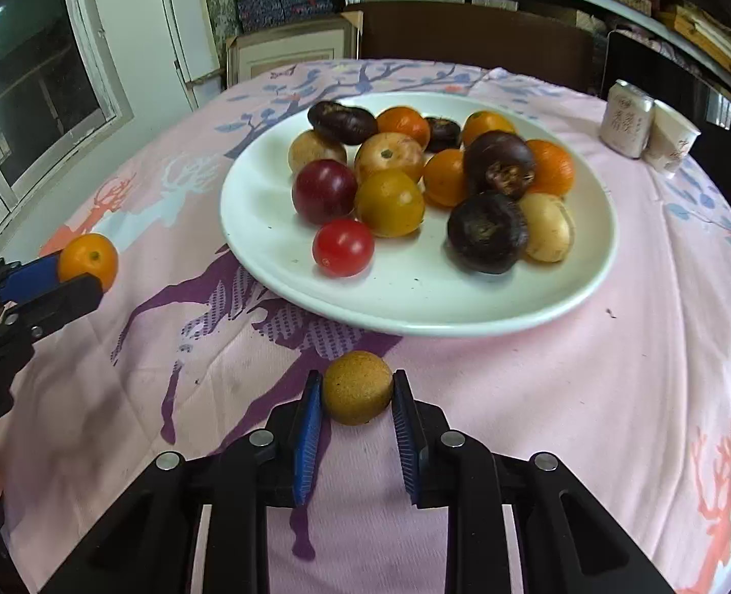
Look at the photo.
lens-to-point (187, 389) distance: 13.7 cm
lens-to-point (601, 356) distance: 12.8 cm
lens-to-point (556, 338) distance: 13.7 cm
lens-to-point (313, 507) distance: 10.3 cm
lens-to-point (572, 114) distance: 31.4 cm
